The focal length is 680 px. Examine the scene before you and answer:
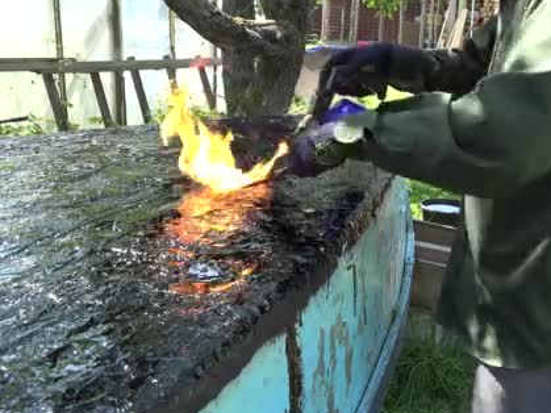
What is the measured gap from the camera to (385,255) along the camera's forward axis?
2.71m

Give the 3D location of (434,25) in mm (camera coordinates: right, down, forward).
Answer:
(3261, -3707, 13782)

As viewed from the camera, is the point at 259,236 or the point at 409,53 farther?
the point at 409,53

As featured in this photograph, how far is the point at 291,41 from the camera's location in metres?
4.98

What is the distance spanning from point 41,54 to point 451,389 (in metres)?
5.60

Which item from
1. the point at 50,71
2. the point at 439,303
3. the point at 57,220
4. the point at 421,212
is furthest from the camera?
the point at 50,71

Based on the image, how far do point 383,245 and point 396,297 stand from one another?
0.54 meters

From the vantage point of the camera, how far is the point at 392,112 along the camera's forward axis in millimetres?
1382

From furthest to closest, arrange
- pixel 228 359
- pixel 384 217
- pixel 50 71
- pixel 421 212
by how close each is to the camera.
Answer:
pixel 50 71 → pixel 421 212 → pixel 384 217 → pixel 228 359

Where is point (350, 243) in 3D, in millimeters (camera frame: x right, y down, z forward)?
(221, 110, 1987)

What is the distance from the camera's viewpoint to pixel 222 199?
7.31 ft

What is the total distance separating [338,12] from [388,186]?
13.5 m

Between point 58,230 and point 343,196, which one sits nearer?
point 58,230

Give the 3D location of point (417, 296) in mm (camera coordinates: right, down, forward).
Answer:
(837, 531, 3956)

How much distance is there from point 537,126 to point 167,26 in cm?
829

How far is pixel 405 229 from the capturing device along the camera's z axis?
3531 millimetres

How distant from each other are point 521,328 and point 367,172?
133 cm

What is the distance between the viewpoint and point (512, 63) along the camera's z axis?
49.1 inches

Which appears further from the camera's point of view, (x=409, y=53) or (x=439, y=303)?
(x=409, y=53)

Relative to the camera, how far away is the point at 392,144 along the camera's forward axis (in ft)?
4.38

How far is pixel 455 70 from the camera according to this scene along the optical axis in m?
2.23

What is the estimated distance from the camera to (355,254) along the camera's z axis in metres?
2.12

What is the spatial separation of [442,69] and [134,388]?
1573 mm
